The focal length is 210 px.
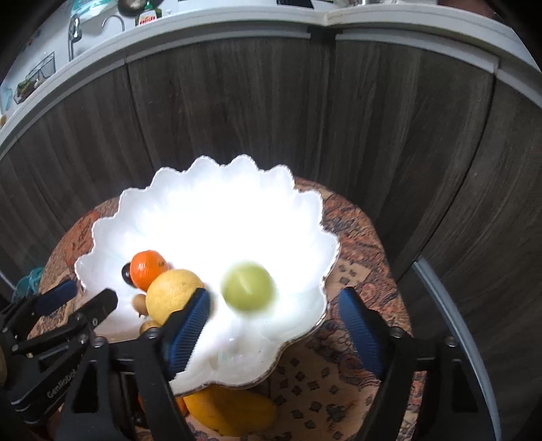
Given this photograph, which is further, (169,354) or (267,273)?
(267,273)

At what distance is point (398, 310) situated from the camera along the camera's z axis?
19.1cm

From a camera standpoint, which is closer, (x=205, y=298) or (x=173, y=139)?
(x=205, y=298)

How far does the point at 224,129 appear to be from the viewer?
1.399 ft

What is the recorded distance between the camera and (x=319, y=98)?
0.430 m

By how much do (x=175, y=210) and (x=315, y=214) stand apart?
0.194 metres

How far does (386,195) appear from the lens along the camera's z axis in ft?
1.125

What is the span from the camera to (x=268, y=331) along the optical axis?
0.550ft

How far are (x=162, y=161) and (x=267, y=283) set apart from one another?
16.42 inches

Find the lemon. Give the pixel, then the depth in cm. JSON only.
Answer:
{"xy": [174, 293], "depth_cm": 15.2}

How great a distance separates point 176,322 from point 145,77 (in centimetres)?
46.0

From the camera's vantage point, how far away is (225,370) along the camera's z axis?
0.129 metres

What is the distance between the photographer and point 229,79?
0.343 metres

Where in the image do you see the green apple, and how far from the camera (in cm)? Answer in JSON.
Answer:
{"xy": [247, 288], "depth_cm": 18.1}

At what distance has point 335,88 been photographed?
1.222 ft

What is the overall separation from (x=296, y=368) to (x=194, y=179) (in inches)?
10.45

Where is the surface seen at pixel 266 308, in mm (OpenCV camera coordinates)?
(-7, 71, 191)

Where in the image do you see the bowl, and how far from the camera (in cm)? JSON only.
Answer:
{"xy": [217, 210], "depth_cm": 27.8}

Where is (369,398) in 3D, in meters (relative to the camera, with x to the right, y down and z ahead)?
(0.086, 0.150, 0.131)

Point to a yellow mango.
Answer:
(233, 412)

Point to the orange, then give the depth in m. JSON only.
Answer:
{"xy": [149, 267], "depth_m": 0.182}

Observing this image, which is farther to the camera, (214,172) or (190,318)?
(214,172)
